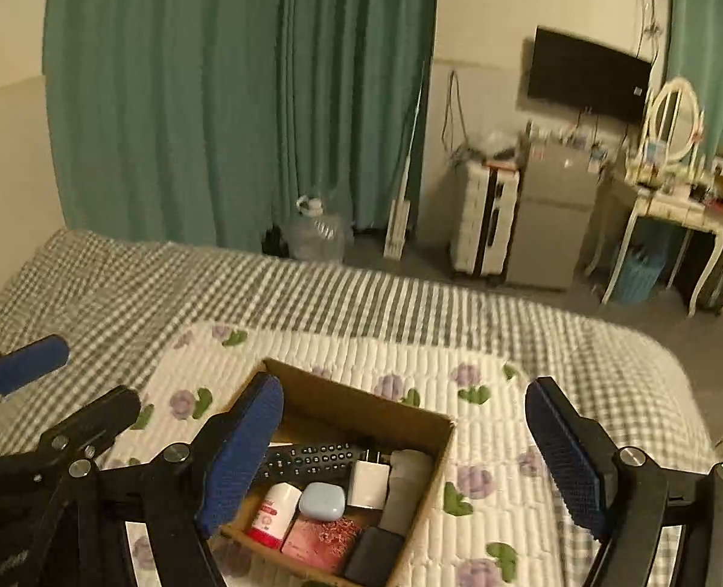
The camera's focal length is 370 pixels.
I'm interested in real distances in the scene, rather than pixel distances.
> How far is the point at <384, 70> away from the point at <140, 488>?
2.31 m
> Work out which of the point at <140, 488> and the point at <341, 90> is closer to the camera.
the point at <140, 488>
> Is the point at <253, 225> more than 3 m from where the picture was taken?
no
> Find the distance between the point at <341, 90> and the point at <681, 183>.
2.10 m
